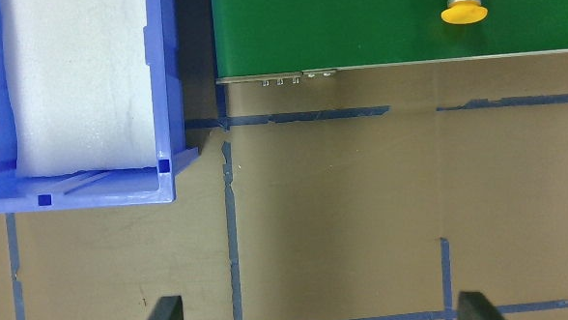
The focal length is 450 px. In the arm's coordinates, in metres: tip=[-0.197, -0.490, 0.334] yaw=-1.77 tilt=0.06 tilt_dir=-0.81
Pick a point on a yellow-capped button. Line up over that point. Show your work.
Yellow-capped button: pixel (465, 12)
Where the gripper would land: (282, 179)
Gap right in the picture ≈ 0.163 m
Gap up in the picture ≈ 0.162 m
Picture right, in the arm's axes = (cos(yaw), sin(yaw)) = (cos(-1.77), sin(-1.77)) = (-0.198, -0.980)
Picture up, in the arm's axes = (-sin(yaw), cos(yaw)) = (0.980, -0.198)
Move = gap right * picture right + gap up * picture up = 0.163 * (-0.198, -0.980) + 0.162 * (0.980, -0.198) = (0.126, -0.192) m
New position = tip + move = (-0.197, -0.490) + (0.126, -0.192) = (-0.071, -0.682) m
Length of the move = sqrt(0.126^2 + (-0.192)^2) = 0.230 m
Lined up to begin with (within 0.02 m)? 0.230 >= 0.02, so no
